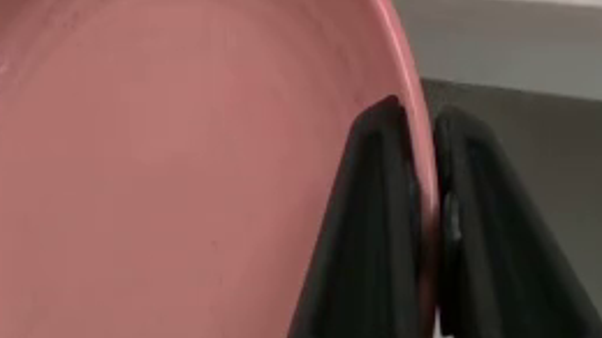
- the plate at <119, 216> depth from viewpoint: 7.0 inches.
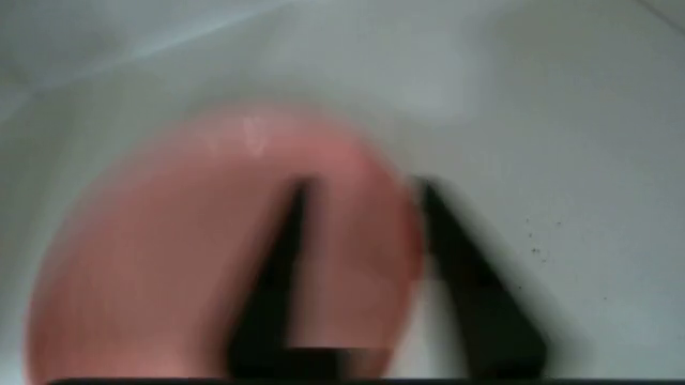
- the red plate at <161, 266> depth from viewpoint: 7.1 inches.
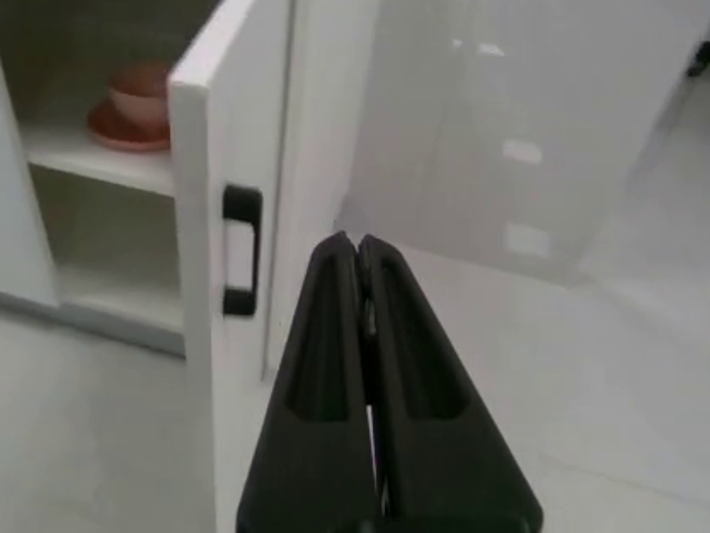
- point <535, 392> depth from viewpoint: 42.5 inches.
